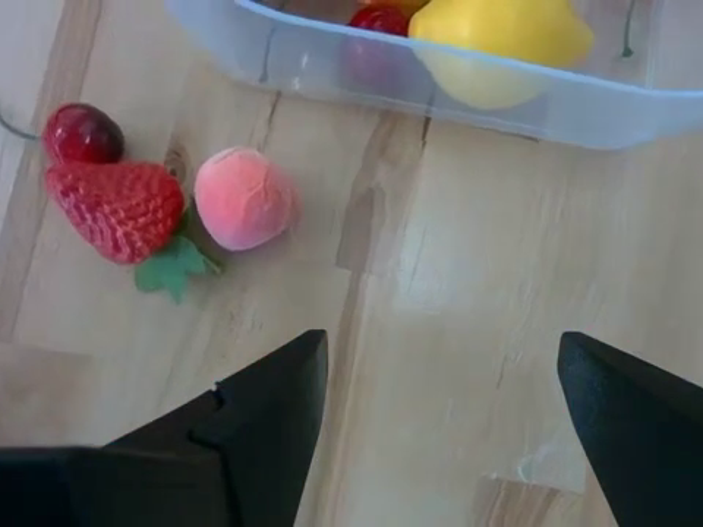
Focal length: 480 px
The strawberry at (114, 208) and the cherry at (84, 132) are 0.032 m apart.
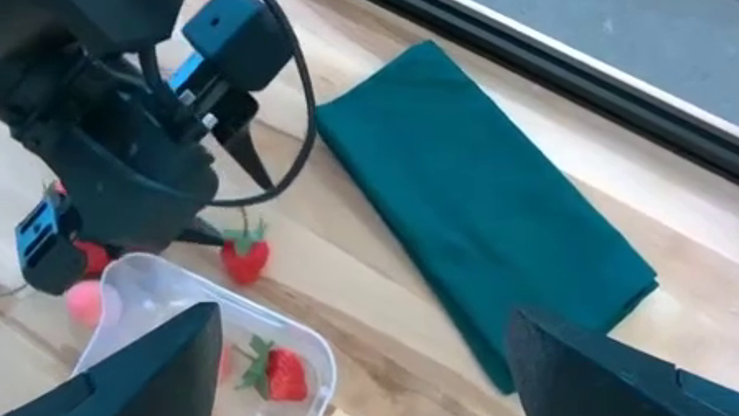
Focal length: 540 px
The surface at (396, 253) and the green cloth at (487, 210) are 0.068 m apart.
